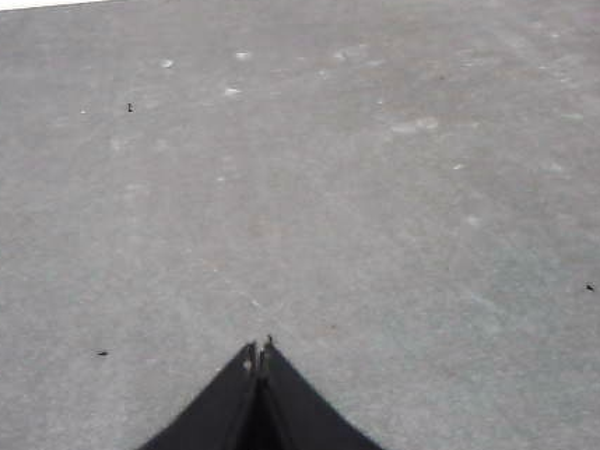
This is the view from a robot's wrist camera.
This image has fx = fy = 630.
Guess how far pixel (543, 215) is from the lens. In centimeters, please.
33.9
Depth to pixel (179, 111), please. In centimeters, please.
45.2
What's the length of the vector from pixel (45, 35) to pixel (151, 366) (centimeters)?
43.8
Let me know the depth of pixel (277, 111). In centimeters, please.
44.7
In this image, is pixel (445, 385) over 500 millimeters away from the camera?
no
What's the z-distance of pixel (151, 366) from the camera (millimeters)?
260
